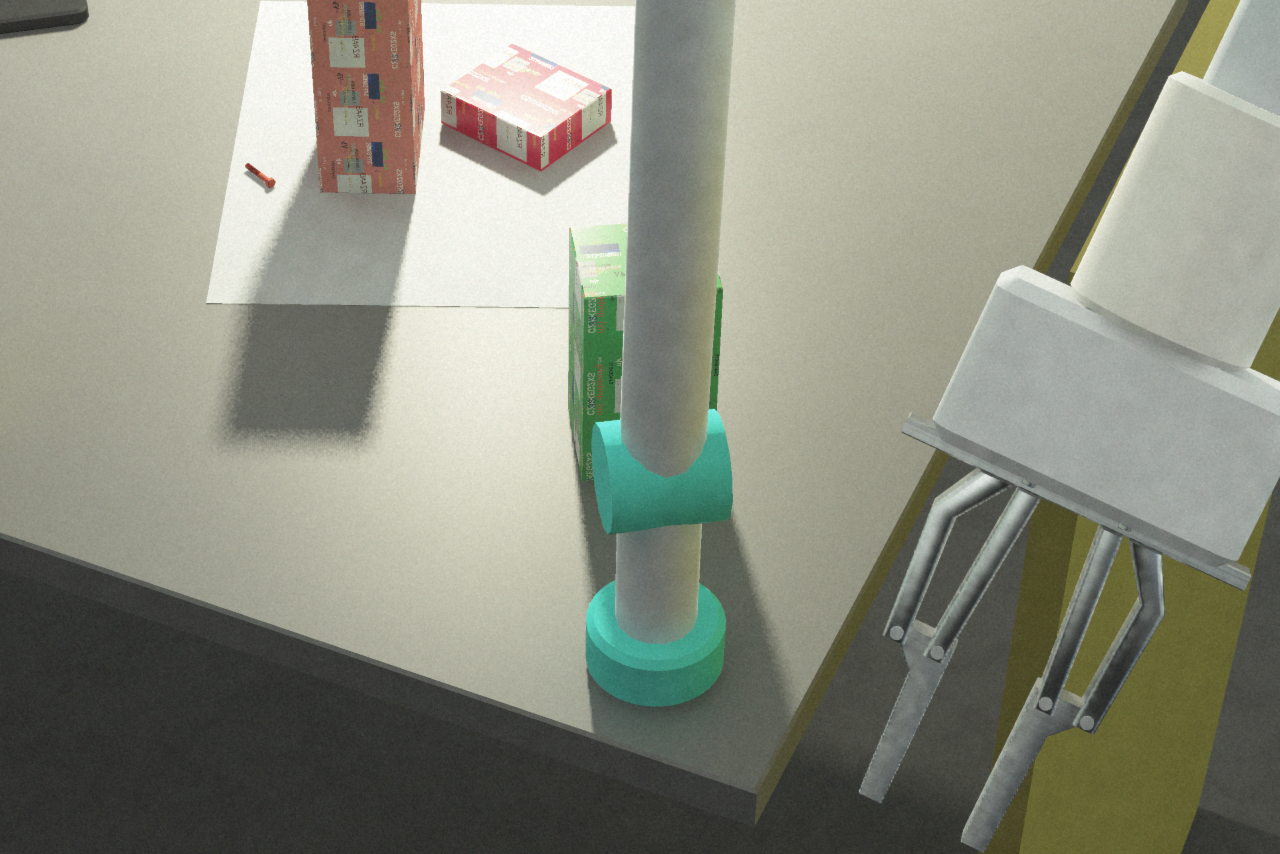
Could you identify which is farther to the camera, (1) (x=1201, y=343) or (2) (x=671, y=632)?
(2) (x=671, y=632)

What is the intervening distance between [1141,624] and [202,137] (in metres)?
1.059

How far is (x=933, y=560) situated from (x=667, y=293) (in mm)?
382

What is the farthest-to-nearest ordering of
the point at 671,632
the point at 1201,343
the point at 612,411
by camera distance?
the point at 612,411 → the point at 671,632 → the point at 1201,343

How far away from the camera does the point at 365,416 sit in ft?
5.292

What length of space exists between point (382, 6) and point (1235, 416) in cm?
92.2

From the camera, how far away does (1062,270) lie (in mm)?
3151

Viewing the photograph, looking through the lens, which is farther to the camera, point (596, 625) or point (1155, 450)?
point (596, 625)

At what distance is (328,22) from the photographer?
66.58 inches

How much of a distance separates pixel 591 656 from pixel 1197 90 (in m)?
0.659

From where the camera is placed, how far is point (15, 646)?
266.5 centimetres

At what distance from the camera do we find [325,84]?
5.647 feet

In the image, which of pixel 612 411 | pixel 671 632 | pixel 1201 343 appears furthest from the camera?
pixel 612 411

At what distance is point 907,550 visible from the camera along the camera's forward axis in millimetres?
2794

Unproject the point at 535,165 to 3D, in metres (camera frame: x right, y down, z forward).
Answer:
(-0.069, -0.172, 1.799)

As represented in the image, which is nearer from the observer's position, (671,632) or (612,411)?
(671,632)

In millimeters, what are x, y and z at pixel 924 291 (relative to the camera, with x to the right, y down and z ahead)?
(178, -85, 1714)

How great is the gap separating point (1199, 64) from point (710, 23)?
22.7cm

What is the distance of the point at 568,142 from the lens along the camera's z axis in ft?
5.941

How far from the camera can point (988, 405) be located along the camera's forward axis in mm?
882

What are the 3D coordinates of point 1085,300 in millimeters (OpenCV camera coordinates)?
(143, -41, 881)

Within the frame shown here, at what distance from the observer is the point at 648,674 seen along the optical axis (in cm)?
142.2

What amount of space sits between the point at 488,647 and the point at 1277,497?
5.194ft
